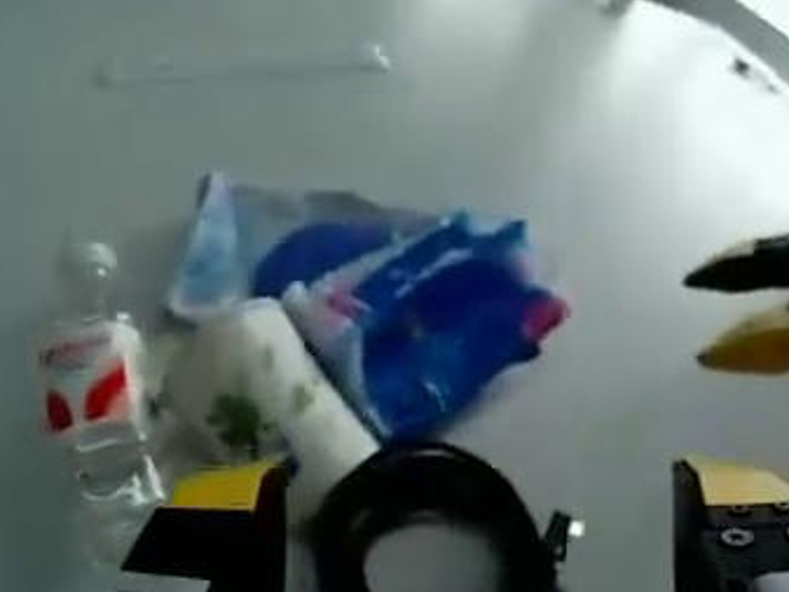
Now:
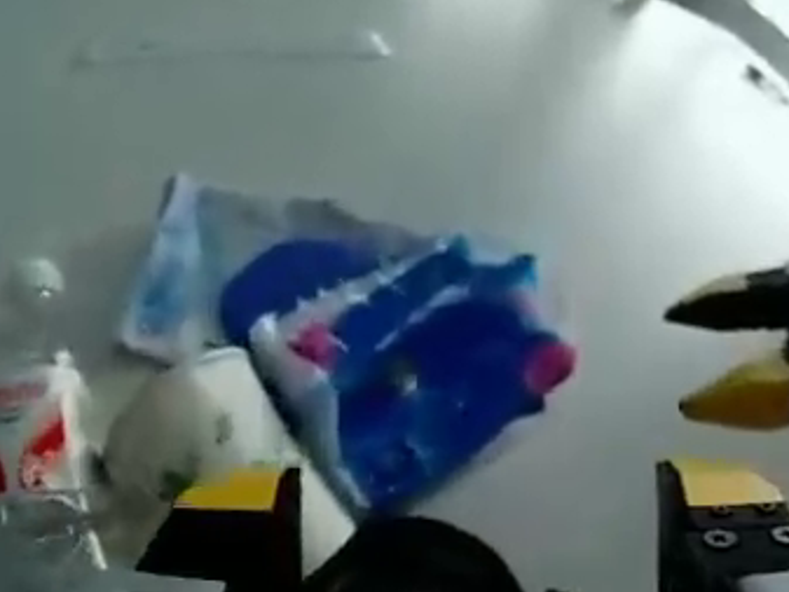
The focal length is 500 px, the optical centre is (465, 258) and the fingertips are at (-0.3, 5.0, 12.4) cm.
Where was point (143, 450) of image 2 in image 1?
[196, 388]
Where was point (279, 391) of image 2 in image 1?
[312, 340]
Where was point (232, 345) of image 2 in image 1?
[272, 297]
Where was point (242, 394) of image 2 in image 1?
[283, 336]
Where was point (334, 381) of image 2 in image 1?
[360, 325]
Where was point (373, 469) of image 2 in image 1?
[394, 404]
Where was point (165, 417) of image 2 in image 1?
[216, 357]
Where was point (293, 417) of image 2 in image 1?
[325, 361]
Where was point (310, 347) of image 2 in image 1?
[336, 305]
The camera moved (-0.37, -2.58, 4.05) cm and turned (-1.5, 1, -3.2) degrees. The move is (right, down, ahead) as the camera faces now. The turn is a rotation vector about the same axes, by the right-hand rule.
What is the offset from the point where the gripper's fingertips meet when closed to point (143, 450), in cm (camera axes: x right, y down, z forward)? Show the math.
In image 1: (196, 388)
Lens distortion: too large to triangulate
Depth by eye ≈ 13.3 cm
Right of the camera ≈ -10.8 cm
Down from the camera ≈ 6.4 cm
From the fingertips = (right, down, depth) - fingertips = (-10.8, 6.4, 13.3) - (-0.3, 5.0, 12.4) = (-10.5, 1.4, 0.9) cm
Is that point where the fingertips would close? no
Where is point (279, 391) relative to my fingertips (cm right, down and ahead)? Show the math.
In image 1: (312, 340)
Lens distortion: too large to triangulate
Depth by eye ≈ 18.9 cm
Right of the camera ≈ -7.6 cm
Down from the camera ≈ 5.4 cm
From the fingertips = (right, down, depth) - fingertips = (-7.6, 5.4, 18.9) - (-0.3, 5.0, 12.4) = (-7.3, 0.4, 6.5) cm
Is that point where the fingertips would close? no
